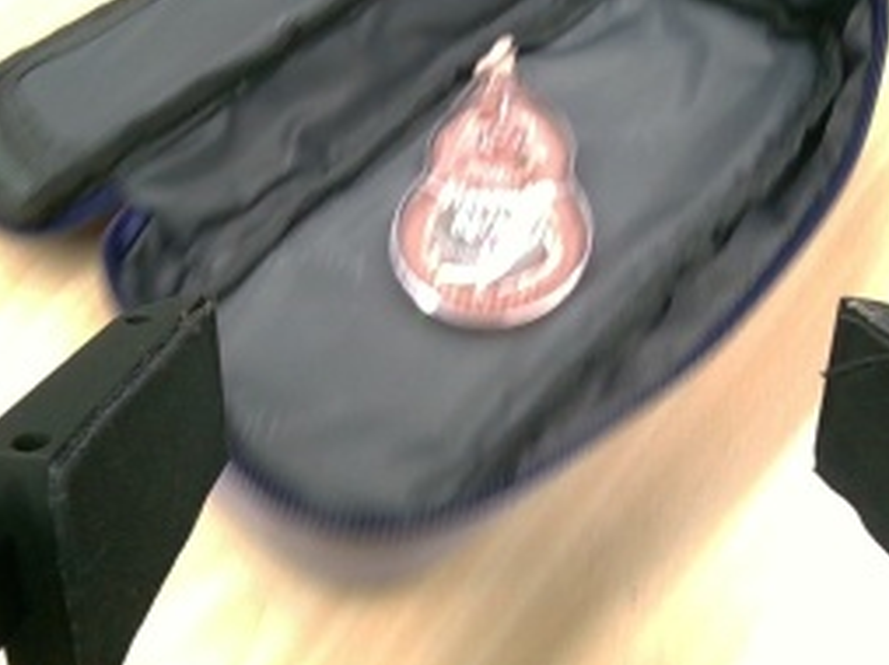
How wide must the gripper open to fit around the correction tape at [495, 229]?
5.3 cm
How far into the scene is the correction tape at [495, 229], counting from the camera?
20.9 cm
